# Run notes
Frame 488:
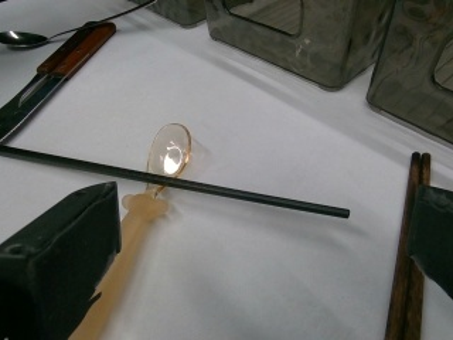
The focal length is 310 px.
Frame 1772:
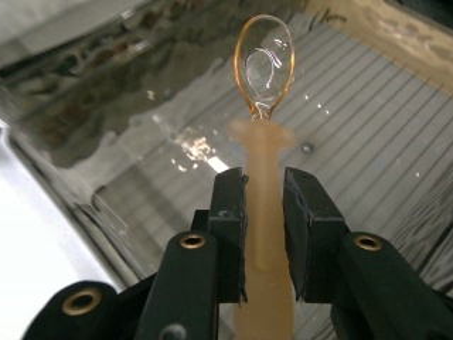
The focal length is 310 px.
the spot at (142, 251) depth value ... 18.0 cm
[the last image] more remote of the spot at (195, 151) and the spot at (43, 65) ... the spot at (195, 151)
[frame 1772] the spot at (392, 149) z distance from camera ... 20.3 cm
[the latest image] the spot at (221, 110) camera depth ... 22.4 cm
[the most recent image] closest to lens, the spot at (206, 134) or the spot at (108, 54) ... the spot at (108, 54)
